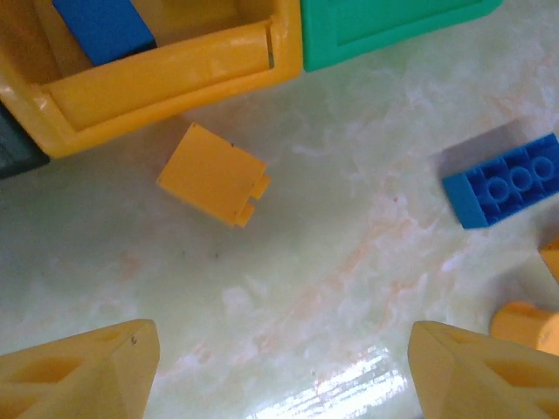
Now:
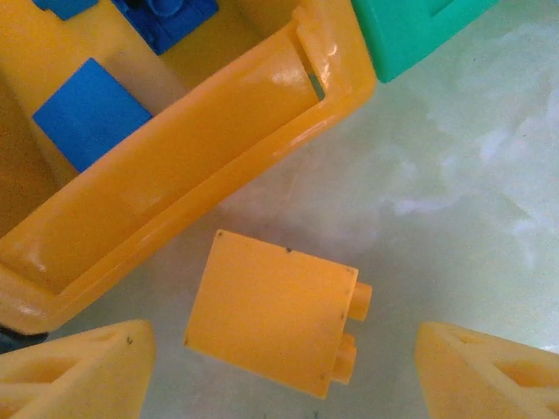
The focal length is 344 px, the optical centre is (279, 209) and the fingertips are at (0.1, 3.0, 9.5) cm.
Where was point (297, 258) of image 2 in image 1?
[236, 150]
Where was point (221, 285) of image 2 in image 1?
[188, 153]
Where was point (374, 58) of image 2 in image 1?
[304, 56]
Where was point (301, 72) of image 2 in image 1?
[265, 49]
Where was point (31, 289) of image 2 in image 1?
[65, 123]
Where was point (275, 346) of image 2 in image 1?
[212, 192]
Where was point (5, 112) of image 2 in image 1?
out of view
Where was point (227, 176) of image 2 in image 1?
[201, 95]
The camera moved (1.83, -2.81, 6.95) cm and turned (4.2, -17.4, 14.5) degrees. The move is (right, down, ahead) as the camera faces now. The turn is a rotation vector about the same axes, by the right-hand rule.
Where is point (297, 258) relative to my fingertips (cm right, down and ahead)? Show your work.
In image 1: (236, 150)
Lens distortion: small
With the camera's turn undone = (236, 150) rotated by (-4.2, 17.4, -14.5) degrees = (330, 175)
Shift in y = 175 - 258 = -83 px
Pixels from centre = 175 - 209 = -34 px
Depth = (focal length * move down - pixels from centre * move ahead) / shift = (344 * (-2.81) - (-34) * 6.95) / (-83) = (-966.64 - (-236.3)) / (-83) = -730.34 / (-83) = 8.8 cm
Right of the camera = (x - centre x) * depth / focal length = (297 - 279) * 8.8 / 344 = 0.5 cm
Down from the camera = (y - centre y) * depth / focal length = (258 - 209) * 8.8 / 344 = 1.3 cm
Offset = (right, down, depth) - fingertips = (0.5, 1.3, 8.8) - (0.1, 3.0, 9.5) = (0.4, -1.7, -0.7) cm
Would closing now pinch that exact spot? no
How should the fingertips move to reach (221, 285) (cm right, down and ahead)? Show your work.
In image 1: (188, 153)
Lens distortion: small
With the camera's turn undone = (188, 153) rotated by (-4.2, 17.4, -14.5) degrees = (286, 191)
Shift in y = 191 - 285 = -94 px
Pixels from centre = 191 - 209 = -18 px
Depth = (focal length * move down - pixels from centre * move ahead) / shift = (344 * (-2.81) - (-18) * 6.95) / (-94) = (-966.64 - (-125.1)) / (-94) = -841.54 / (-94) = 9.0 cm
Right of the camera = (x - centre x) * depth / focal length = (221 - 279) * 9.0 / 344 = -1.5 cm
Down from the camera = (y - centre y) * depth / focal length = (285 - 209) * 9.0 / 344 = 2.0 cm
Offset = (right, down, depth) - fingertips = (-1.5, 2.0, 9.0) - (0.1, 3.0, 9.5) = (-1.6, -1.0, -0.5) cm
Would closing now pinch that exact spot? maybe
